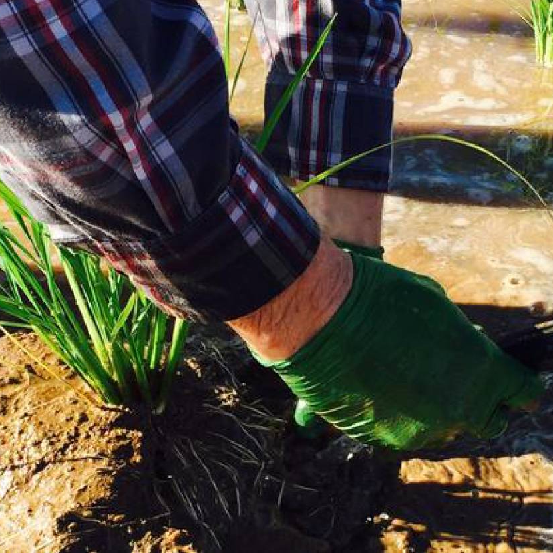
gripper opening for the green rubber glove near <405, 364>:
3.3 inches
